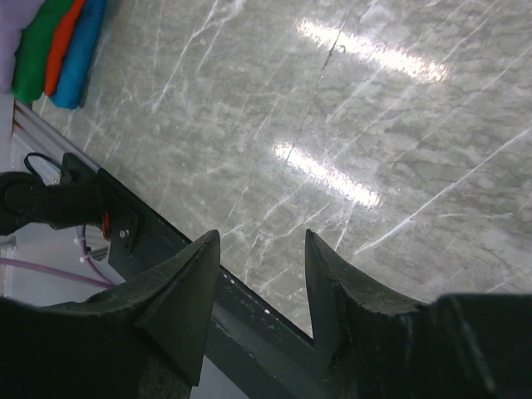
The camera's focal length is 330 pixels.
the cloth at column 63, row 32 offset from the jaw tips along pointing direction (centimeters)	34.7
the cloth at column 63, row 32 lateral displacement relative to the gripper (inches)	left 10.5
